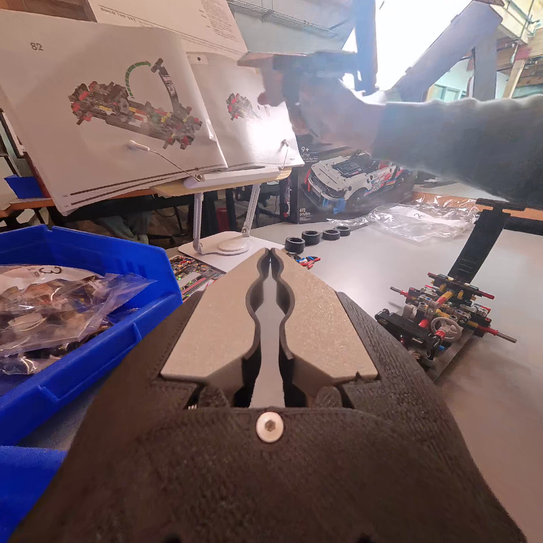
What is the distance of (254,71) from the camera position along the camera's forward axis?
467 mm

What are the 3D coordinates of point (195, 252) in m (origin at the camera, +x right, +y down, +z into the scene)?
(-0.168, -0.042, 0.505)

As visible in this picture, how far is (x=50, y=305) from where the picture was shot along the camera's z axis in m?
0.22

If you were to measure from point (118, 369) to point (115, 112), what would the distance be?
1.204ft

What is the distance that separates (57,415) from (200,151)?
1.170 ft

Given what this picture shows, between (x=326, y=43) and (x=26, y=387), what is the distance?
6.08m

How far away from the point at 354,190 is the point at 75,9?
15.390ft

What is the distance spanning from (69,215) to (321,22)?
5.28 metres

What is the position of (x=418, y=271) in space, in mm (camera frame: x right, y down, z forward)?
(267, -1, 412)

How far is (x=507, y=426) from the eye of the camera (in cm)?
18.3

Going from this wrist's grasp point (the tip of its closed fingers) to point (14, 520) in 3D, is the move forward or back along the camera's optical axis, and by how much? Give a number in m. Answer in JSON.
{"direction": "back", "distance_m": 0.051}

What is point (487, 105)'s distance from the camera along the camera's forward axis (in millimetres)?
252

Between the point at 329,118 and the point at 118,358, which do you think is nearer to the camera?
the point at 118,358

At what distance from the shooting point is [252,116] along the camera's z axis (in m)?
0.44

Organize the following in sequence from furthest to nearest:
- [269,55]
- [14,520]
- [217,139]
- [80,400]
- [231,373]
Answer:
[217,139] → [269,55] → [80,400] → [14,520] → [231,373]

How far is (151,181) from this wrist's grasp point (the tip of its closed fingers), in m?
0.26

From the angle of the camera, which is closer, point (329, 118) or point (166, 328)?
point (166, 328)

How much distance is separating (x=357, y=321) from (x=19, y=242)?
494 mm

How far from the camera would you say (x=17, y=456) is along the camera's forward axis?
0.285 feet

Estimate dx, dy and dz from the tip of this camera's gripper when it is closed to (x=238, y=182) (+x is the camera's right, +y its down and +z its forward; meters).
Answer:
(-0.061, -0.150, 0.269)

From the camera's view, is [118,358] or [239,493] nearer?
[239,493]

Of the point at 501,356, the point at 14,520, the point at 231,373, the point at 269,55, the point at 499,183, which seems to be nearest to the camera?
the point at 231,373

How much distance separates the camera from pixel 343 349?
0.237ft

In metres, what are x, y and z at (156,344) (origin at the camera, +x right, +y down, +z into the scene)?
(-0.037, 0.023, 0.073)

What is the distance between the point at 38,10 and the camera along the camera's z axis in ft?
8.99

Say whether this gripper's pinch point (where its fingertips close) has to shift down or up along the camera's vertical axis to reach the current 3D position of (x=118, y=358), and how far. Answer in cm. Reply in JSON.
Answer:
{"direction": "down", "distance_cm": 10.1}

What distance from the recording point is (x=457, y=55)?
527 mm
